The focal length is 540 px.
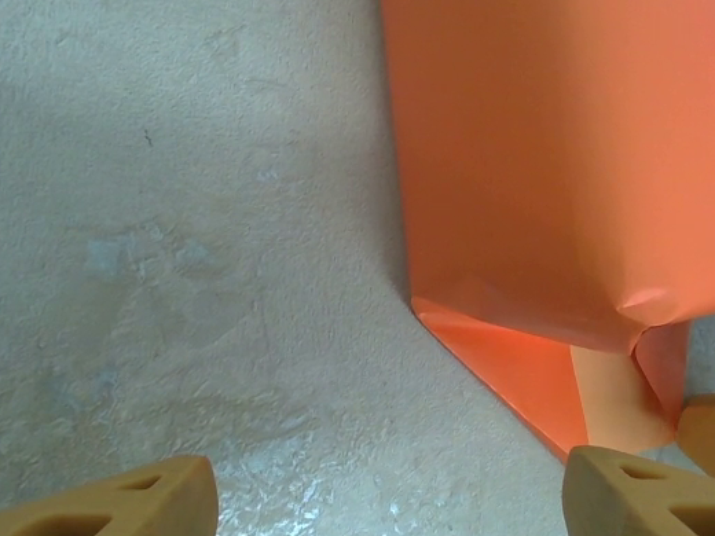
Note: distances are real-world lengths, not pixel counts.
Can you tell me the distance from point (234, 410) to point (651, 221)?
10.0 centimetres

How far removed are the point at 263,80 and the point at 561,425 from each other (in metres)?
0.142

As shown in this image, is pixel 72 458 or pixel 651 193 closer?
pixel 651 193

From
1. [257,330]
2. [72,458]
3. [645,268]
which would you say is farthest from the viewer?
[257,330]

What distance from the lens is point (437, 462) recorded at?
156 mm

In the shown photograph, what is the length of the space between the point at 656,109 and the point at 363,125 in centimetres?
8.1

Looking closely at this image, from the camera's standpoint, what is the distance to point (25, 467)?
0.111 metres

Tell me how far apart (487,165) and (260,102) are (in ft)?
0.207

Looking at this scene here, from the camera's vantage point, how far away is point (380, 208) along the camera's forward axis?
0.156 meters

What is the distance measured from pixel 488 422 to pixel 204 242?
0.333 feet

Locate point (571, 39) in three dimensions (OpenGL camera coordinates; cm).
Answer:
(4.0, 4.3, -9.9)

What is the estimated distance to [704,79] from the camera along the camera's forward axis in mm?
101

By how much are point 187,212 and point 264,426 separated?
0.056m

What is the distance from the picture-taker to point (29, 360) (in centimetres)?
11.4

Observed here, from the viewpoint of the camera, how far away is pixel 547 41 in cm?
10.2

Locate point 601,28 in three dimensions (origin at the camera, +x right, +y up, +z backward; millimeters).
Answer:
(45, 44, -97)

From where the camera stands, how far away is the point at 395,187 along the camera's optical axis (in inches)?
6.26

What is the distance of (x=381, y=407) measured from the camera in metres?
0.150

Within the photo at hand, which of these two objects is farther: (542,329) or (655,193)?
(542,329)

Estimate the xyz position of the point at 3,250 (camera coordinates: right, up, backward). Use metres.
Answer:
(-0.074, 0.004, -0.114)

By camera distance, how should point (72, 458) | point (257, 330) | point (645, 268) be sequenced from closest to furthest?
point (645, 268), point (72, 458), point (257, 330)

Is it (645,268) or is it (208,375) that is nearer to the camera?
(645,268)

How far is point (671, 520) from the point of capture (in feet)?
0.209
